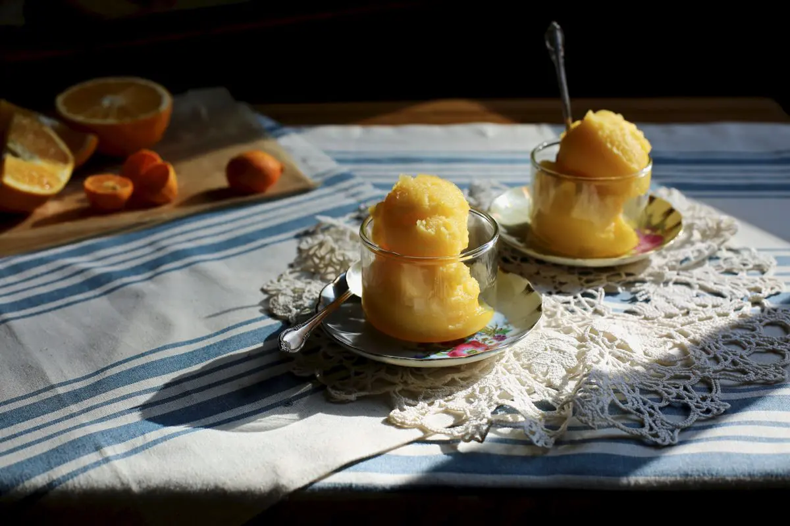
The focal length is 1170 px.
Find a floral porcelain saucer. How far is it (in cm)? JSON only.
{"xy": [447, 353], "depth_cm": 66.8}
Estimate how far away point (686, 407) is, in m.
0.647
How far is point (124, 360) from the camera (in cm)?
70.0
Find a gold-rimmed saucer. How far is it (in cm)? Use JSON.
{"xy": [525, 243], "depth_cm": 79.8}
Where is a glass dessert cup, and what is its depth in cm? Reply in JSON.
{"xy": [430, 287], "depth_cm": 66.5}
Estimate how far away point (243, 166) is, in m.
0.925
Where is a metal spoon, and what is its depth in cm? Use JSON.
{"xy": [559, 67], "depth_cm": 83.9}
